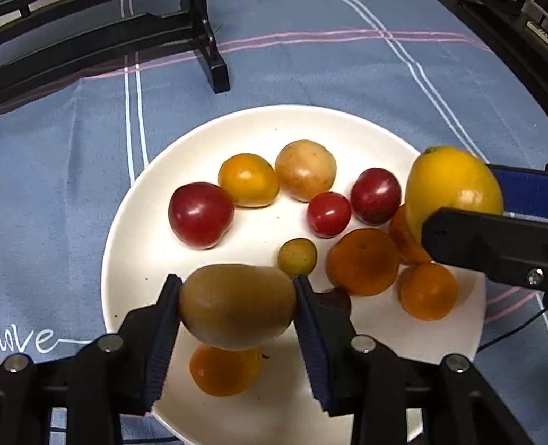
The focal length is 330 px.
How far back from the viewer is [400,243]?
204 millimetres

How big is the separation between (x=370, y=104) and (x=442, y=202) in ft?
0.759

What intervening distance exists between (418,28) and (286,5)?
0.614ft

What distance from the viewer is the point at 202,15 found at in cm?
27.3

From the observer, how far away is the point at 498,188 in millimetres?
93

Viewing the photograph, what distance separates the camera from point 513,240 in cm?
7.1

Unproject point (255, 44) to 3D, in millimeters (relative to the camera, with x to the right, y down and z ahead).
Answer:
(-16, -199, 326)

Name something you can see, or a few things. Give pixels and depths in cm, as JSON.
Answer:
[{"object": "blue-clothed tabletop", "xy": [24, 181], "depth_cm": 22.8}, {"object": "brown kiwi", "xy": [236, 305], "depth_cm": 9.9}, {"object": "white plate", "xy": [140, 234], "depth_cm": 20.2}]

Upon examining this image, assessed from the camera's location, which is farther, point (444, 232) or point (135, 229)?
point (135, 229)

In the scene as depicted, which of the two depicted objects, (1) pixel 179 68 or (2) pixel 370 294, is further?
(1) pixel 179 68

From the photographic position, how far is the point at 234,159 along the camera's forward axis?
21.2cm

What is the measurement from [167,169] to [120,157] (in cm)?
6.8

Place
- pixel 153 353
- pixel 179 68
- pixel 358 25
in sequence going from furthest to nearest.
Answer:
pixel 358 25, pixel 179 68, pixel 153 353

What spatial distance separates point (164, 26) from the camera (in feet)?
0.917

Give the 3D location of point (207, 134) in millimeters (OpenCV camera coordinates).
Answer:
(-49, -65, 232)

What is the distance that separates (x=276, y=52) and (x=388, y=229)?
22.5cm

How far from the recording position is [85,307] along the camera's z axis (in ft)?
0.640

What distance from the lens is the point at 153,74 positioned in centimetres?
30.6
